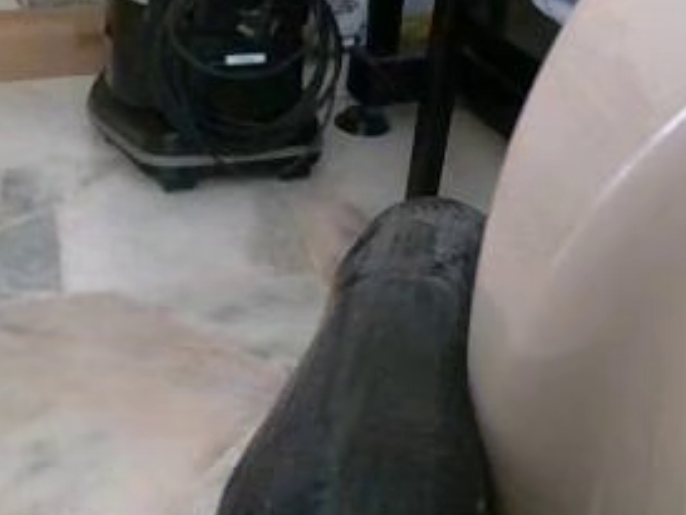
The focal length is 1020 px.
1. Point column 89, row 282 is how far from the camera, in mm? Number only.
1234
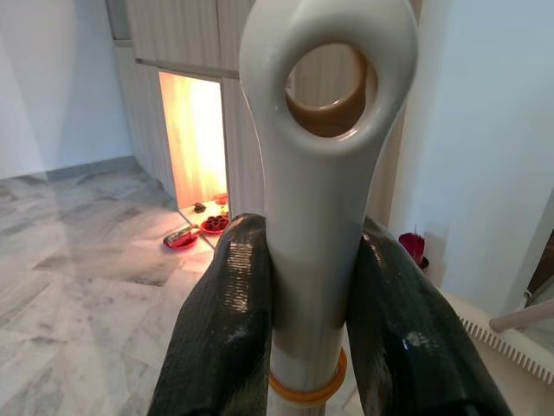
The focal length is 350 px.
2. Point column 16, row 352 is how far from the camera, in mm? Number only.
1038
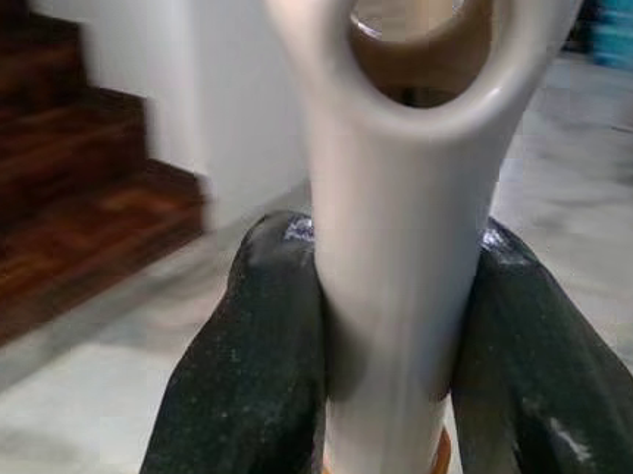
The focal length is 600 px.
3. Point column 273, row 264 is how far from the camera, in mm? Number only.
77
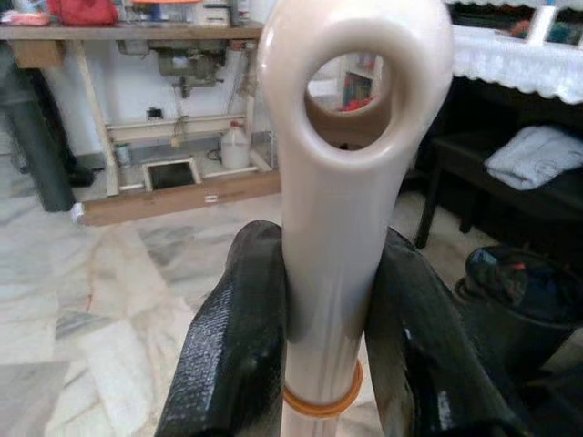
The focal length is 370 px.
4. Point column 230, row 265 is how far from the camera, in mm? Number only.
84
